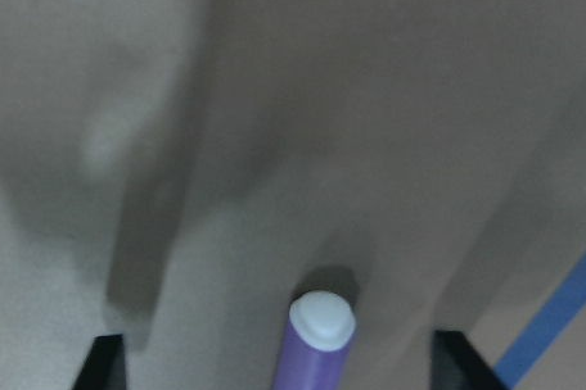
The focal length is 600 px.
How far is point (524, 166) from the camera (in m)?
0.124
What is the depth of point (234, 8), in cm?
10.5
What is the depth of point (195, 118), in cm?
11.7
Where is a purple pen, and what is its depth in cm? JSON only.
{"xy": [319, 334], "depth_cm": 13.4}
